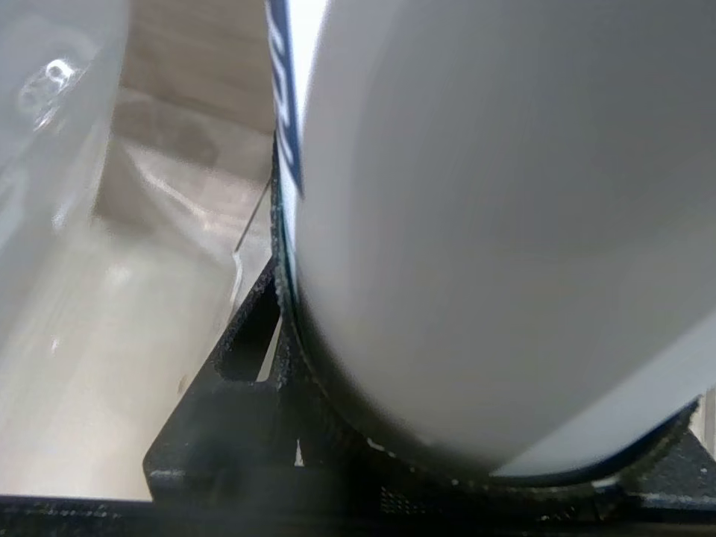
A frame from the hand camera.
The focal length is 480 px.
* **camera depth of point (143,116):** 54.7 cm.
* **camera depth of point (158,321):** 43.0 cm.
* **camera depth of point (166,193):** 51.5 cm.
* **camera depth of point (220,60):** 46.4 cm.
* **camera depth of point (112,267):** 45.5 cm.
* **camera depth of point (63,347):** 42.0 cm.
